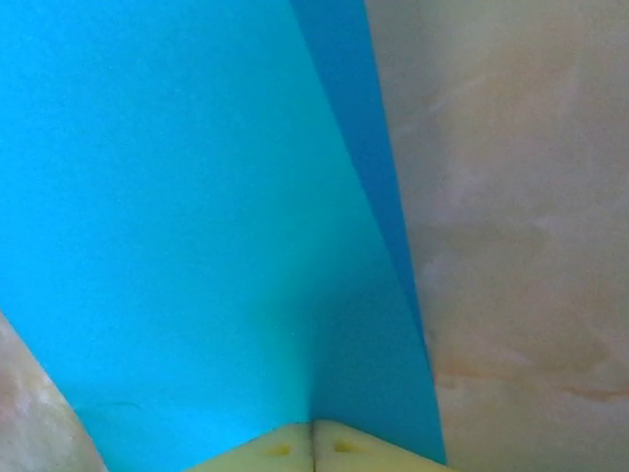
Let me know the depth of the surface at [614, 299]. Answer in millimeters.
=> Roughly 62 mm
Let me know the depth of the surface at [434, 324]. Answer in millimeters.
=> Roughly 75 mm
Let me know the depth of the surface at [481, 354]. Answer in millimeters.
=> Roughly 72 mm
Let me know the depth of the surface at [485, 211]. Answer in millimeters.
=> Roughly 67 mm
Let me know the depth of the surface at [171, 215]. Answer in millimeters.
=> Roughly 93 mm
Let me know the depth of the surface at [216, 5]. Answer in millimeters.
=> Roughly 74 mm
